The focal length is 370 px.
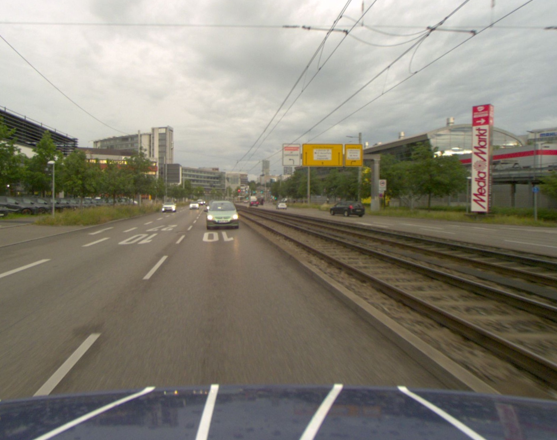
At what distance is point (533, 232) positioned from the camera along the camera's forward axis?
23774mm

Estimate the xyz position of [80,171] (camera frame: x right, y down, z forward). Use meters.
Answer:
(-13.90, -3.36, 23.33)

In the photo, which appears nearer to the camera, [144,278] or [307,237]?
[144,278]

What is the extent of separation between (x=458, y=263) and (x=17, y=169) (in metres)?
33.5

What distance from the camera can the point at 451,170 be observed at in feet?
138

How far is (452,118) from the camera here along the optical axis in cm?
8588

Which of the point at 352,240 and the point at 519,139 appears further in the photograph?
the point at 519,139

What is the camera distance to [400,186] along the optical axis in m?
49.7

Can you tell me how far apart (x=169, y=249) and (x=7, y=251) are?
6189 mm

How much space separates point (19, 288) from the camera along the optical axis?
6664 millimetres

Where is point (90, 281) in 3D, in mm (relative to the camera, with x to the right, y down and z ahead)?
(-4094, 1334, 7337)

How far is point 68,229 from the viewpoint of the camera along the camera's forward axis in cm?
2036

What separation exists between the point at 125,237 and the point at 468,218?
2924 centimetres

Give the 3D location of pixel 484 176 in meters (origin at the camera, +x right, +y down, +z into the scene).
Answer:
(16.71, -3.78, 34.17)

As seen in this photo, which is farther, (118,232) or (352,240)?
(118,232)

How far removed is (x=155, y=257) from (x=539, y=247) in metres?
13.5

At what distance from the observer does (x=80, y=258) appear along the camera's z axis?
10440mm

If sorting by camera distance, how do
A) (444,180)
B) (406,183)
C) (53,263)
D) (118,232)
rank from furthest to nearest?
1. (406,183)
2. (444,180)
3. (118,232)
4. (53,263)

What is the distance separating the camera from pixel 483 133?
112 feet

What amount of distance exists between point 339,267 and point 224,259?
3.29 m

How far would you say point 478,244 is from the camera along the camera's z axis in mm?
15099

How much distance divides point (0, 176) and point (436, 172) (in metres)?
41.1

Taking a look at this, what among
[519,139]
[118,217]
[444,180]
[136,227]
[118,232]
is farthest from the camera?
[519,139]
